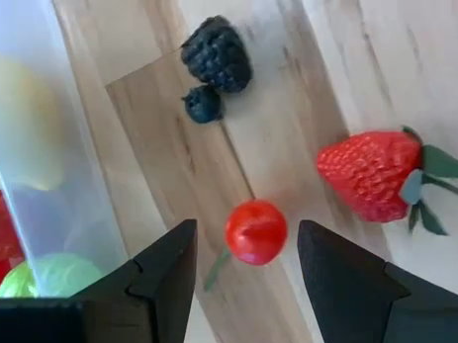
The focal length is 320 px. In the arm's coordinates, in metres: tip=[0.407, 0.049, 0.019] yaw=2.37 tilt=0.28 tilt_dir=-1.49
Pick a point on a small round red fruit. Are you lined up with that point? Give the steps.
Small round red fruit: at (256, 223)
Going straight down, the gripper lands at: (257, 231)
Offset right in the picture ≈ -0.001 m
Offset up in the picture ≈ 0.002 m
Picture right, in the arm's axes = (cos(yaw), sin(yaw)) = (cos(2.37), sin(2.37)) = (-0.717, 0.697)
Picture up, in the arm's axes = (-sin(yaw), cos(yaw)) = (-0.697, -0.717)
Move = offset right × picture right + offset up × picture up = -0.001 × (-0.717, 0.697) + 0.002 × (-0.697, -0.717) = (-0.001, -0.002) m
New position = tip + move = (0.407, 0.049) + (-0.001, -0.002) = (0.406, 0.047) m
Distance to move = √((-0.001)² + (-0.002)²) = 0.002 m
Lined up (within 0.02 m)? 0.002 < 0.02, so yes
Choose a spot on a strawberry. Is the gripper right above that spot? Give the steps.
Strawberry: at (377, 167)
Going straight down, the gripper lands at: (257, 231)
Offset right in the picture ≈ 0.037 m
Offset up in the picture ≈ 0.025 m
Picture right, in the arm's axes = (cos(yaw), sin(yaw)) = (cos(2.37), sin(2.37)) = (-0.717, 0.697)
Picture up, in the arm's axes = (-sin(yaw), cos(yaw)) = (-0.697, -0.717)
Move = offset right × picture right + offset up × picture up = 0.037 × (-0.717, 0.697) + 0.025 × (-0.697, -0.717) = (-0.044, 0.008) m
New position = tip + move = (0.407, 0.049) + (-0.044, 0.008) = (0.363, 0.057) m
Distance to move = √((-0.044)² + 0.008²) = 0.045 m
Lined up (within 0.02 m)? 0.045 ≥ 0.02, so no
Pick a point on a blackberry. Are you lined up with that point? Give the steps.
Blackberry: at (215, 57)
Going straight down, the gripper lands at: (257, 231)
Offset right in the picture ≈ -0.015 m
Offset up in the picture ≈ 0.060 m
Picture right, in the arm's axes = (cos(yaw), sin(yaw)) = (cos(2.37), sin(2.37)) = (-0.717, 0.697)
Picture up, in the arm's axes = (-sin(yaw), cos(yaw)) = (-0.697, -0.717)
Move = offset right × picture right + offset up × picture up = -0.015 × (-0.717, 0.697) + 0.060 × (-0.697, -0.717) = (-0.031, -0.053) m
New position = tip + move = (0.407, 0.049) + (-0.031, -0.053) = (0.376, -0.004) m
Distance to move = √((-0.031)² + (-0.053)²) = 0.061 m
Lined up (within 0.02 m)? 0.061 ≥ 0.02, so no
